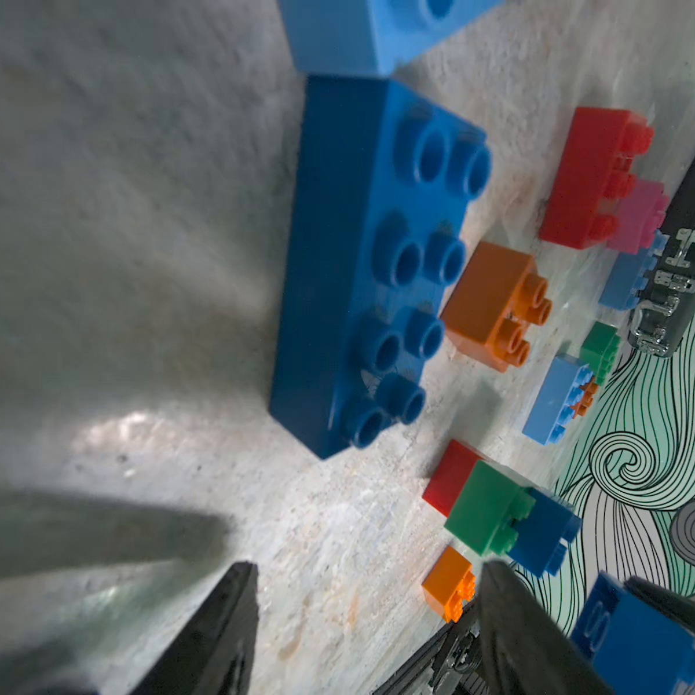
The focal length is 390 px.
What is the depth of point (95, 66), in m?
0.046
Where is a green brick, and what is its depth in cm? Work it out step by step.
Pixel: (493, 503)
Edges: (471, 547), (509, 478)
Span in the image = sqrt((509 - 471)^2 + (547 - 478)^2) = 79 px
True span ≈ 3.3 cm
Depth = focal length * true span / span in the image = 390 * 3.3 / 79 = 16.3 cm
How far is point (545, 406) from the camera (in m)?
0.304
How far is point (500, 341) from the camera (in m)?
0.129
